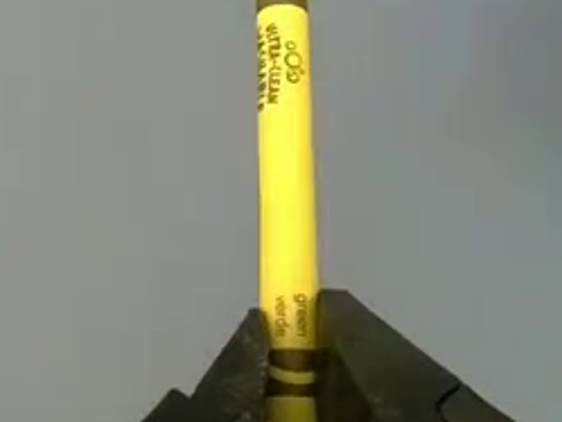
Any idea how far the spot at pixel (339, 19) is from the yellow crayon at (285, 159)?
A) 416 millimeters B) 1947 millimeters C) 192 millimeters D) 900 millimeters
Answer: C) 192 millimeters
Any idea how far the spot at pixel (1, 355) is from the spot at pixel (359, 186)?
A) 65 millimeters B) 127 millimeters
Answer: B) 127 millimeters
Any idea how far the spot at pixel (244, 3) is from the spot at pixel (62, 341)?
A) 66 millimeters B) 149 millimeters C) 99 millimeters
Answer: B) 149 millimeters
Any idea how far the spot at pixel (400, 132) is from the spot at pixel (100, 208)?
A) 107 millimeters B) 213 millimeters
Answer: A) 107 millimeters
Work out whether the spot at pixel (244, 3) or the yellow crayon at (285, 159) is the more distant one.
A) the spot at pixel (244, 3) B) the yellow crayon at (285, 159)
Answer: A) the spot at pixel (244, 3)
